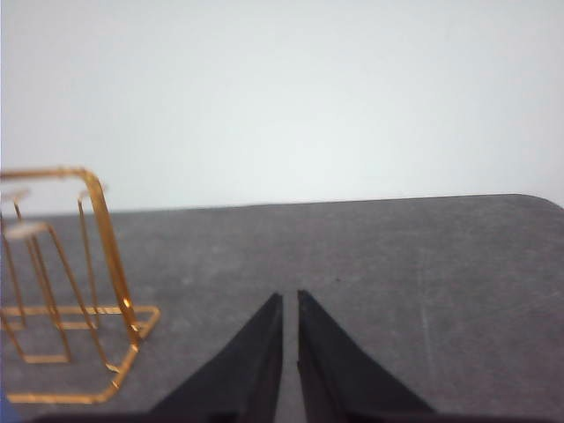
Depth to the spot at pixel (537, 296), please.

Roughly 41.9cm.

What is the Euclidean distance between the spot at pixel (353, 29) and the spot at pixel (537, 296)?

I get 45.2cm.

What's the camera's distance to the spot at pixel (93, 140)?

Maybe 72.4cm.

How far is the spot at pixel (122, 389) from where the picture was taken?

Depth: 33.3cm.

Not the pixel distance, the real one: how far is the spot at pixel (122, 389) from the spot at pixel (173, 27)?

Straight line: 53.9cm.

How much further from the camera does the spot at pixel (89, 334) appear to be than the spot at pixel (172, 374)?

6.2cm, approximately.

the depth at the spot at pixel (173, 27)?

It's 64.0cm away.

Would you say the spot at pixel (353, 29) lies more than 30cm from where the camera is?

yes

